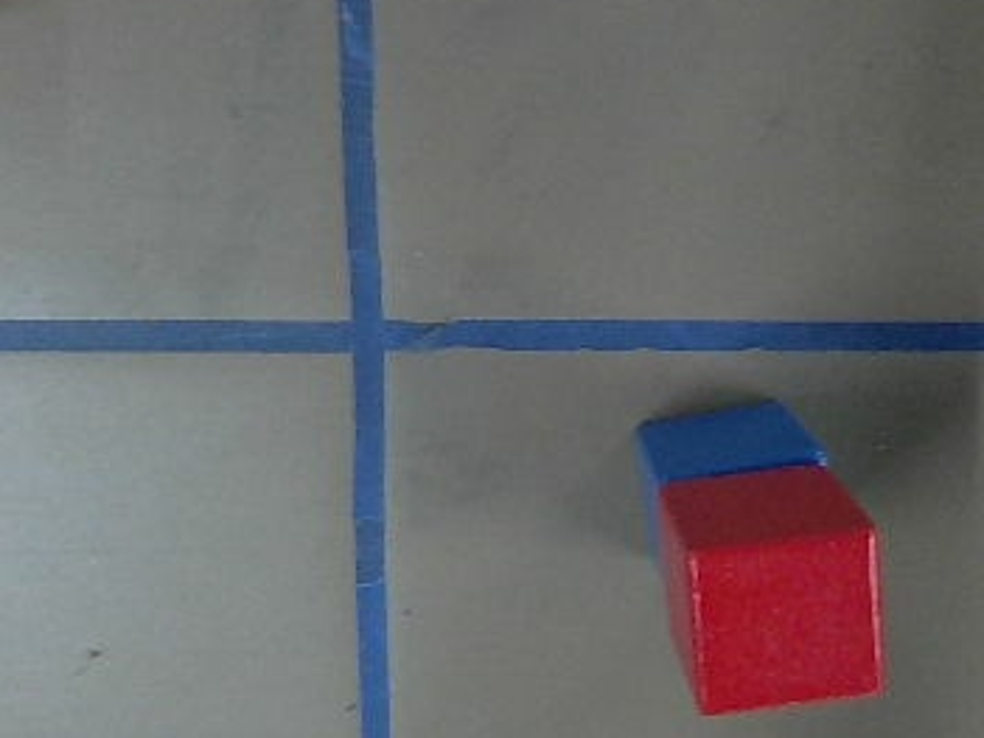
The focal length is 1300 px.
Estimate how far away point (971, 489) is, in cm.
42.8
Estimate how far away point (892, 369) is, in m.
0.415
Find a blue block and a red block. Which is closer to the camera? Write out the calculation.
Blue block: pixel (755, 436), depth ~ 39.0 cm
Red block: pixel (766, 554), depth ~ 32.9 cm
Depths: 32.9 < 39.0
Answer: red block
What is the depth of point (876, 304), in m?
0.408
